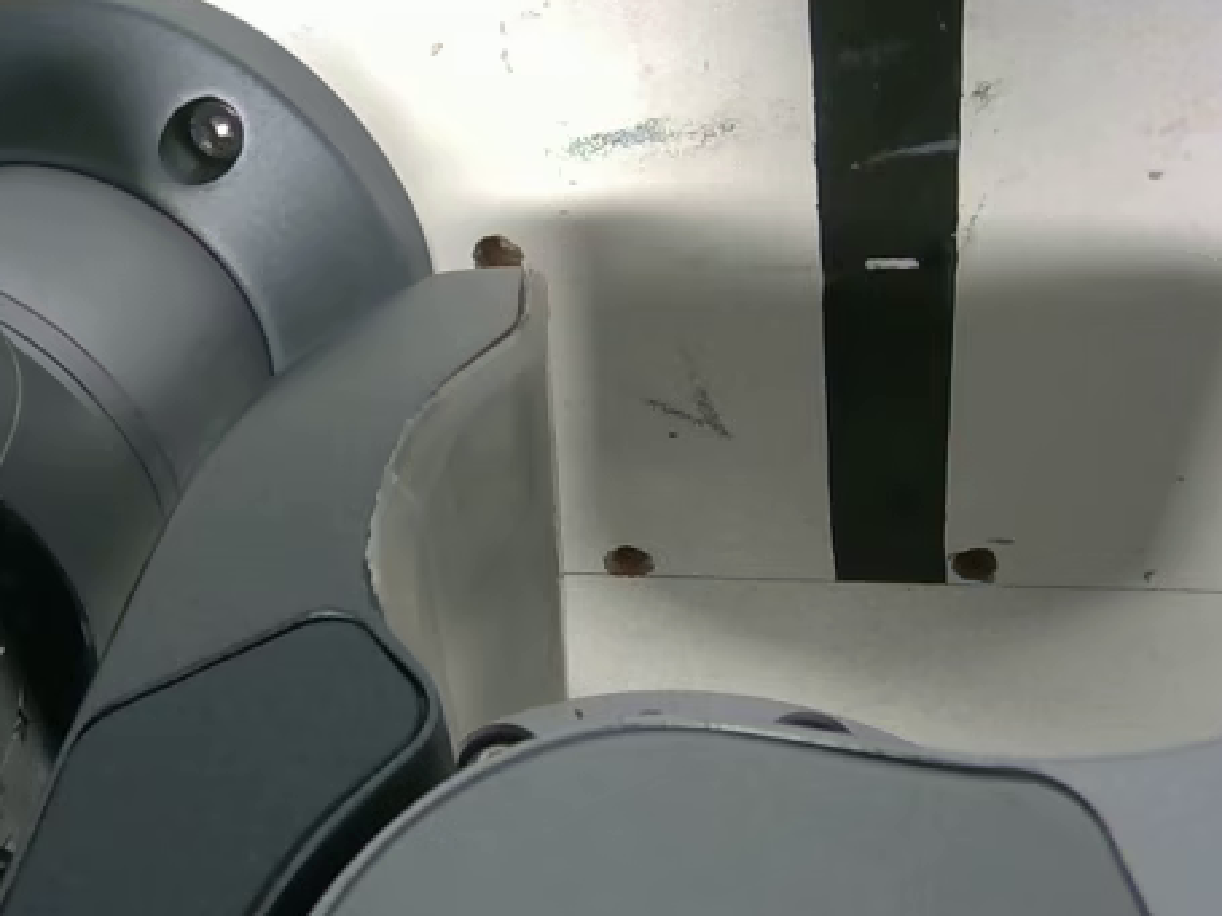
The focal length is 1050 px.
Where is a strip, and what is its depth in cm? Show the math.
Position in the image: (884, 138)
Opposite edges: (815, 158), (960, 158)
Span in pixels = 960 - 815 = 145 px
Real span ~ 2.0 cm
Depth = focal length * real span / span in pixels = 1050 * 2.0 / 145 = 14.5 cm
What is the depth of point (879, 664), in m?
0.213
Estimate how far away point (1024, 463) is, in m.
0.178
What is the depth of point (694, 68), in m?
0.151
